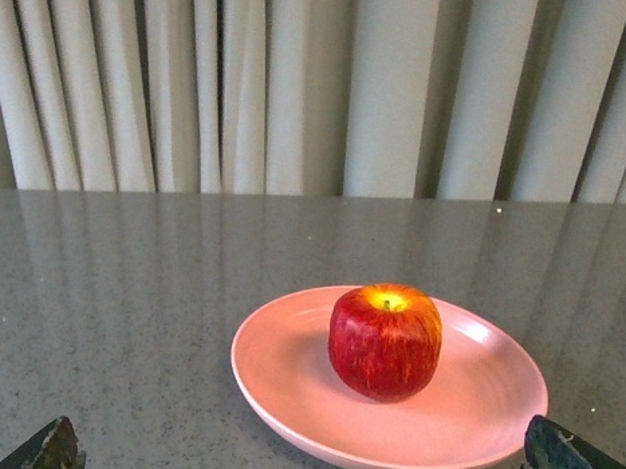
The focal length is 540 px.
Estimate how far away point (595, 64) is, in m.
0.629
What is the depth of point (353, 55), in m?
0.662
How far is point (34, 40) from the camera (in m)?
0.621
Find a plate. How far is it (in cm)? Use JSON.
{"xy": [465, 424], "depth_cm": 32.2}
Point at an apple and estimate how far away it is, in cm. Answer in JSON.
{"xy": [385, 334], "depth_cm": 30.2}
